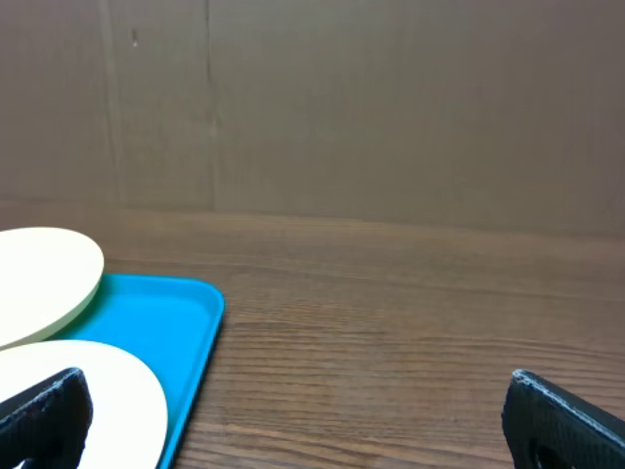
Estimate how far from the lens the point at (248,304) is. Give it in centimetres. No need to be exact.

43 cm.

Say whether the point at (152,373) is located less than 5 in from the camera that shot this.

No.

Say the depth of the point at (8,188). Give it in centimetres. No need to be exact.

65 cm.

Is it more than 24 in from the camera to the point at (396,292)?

No.

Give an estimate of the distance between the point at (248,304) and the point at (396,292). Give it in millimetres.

155 mm.

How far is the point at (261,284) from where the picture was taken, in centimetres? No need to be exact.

46 cm.

